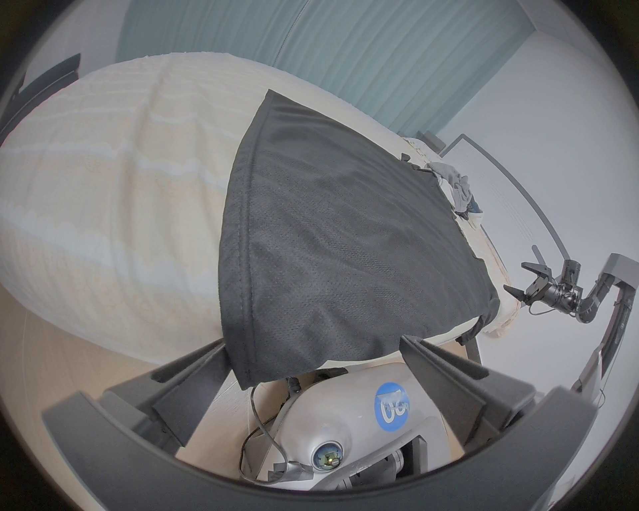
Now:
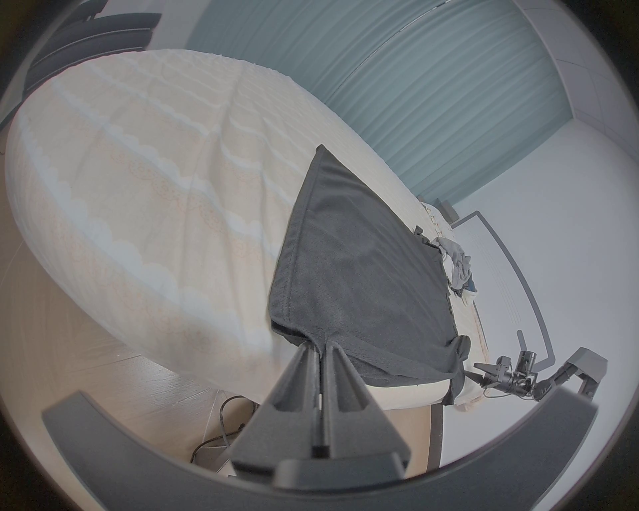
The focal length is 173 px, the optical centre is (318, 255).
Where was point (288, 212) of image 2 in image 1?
[236, 147]
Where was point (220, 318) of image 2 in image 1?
[158, 269]
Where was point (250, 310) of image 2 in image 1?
[194, 251]
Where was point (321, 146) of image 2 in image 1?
[270, 91]
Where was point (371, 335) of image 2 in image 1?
[377, 258]
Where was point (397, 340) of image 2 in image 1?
[412, 262]
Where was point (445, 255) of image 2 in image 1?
[441, 179]
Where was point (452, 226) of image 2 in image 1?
[441, 154]
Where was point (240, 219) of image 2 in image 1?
[175, 163]
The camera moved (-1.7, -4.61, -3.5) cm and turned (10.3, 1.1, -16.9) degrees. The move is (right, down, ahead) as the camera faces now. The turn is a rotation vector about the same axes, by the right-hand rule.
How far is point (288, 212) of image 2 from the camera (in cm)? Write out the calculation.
Match in image 1: (236, 147)
Lens distortion: too large to triangulate
Depth ≈ 18.6 cm
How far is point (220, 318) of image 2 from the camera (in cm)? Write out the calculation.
Match in image 1: (158, 269)
Lens distortion: too large to triangulate
Depth ≈ 9.9 cm
